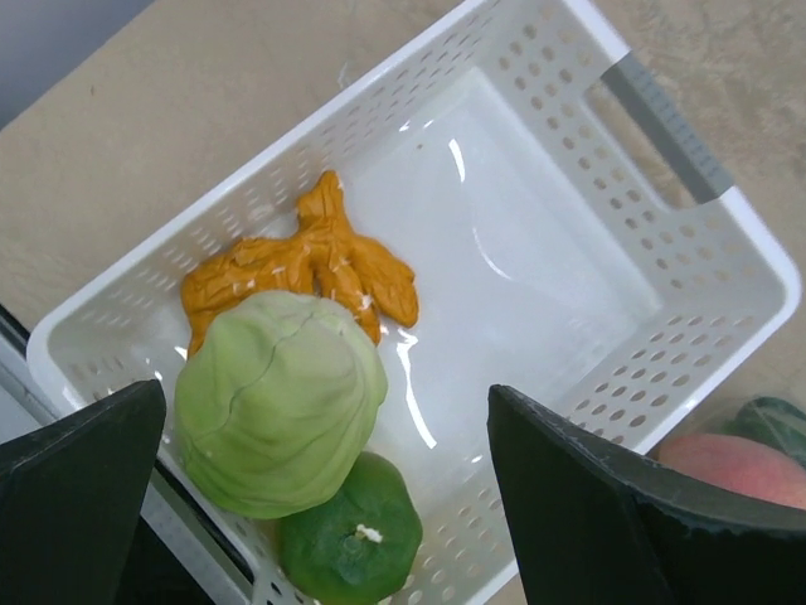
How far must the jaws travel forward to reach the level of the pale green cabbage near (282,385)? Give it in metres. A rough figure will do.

0.03 m

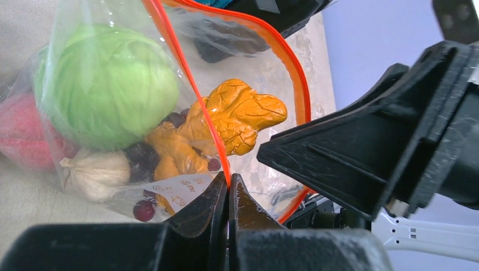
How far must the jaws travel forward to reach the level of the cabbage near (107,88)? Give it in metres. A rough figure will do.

0.05 m

